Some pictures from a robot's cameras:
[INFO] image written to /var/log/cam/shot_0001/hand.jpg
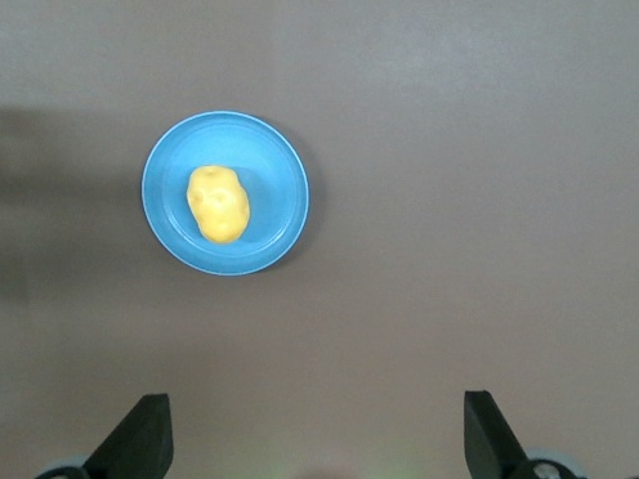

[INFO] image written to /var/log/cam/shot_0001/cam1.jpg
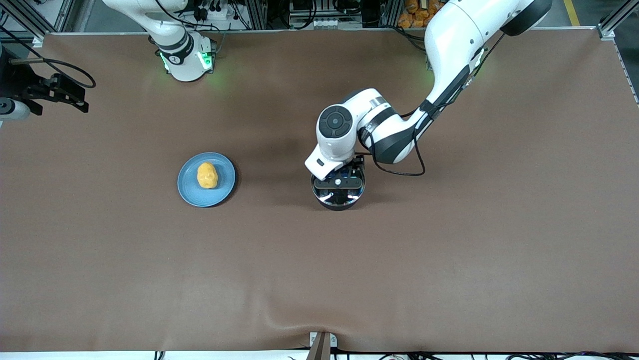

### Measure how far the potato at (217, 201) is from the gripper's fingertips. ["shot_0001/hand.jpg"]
The potato at (217, 201) is 16.6 inches away.

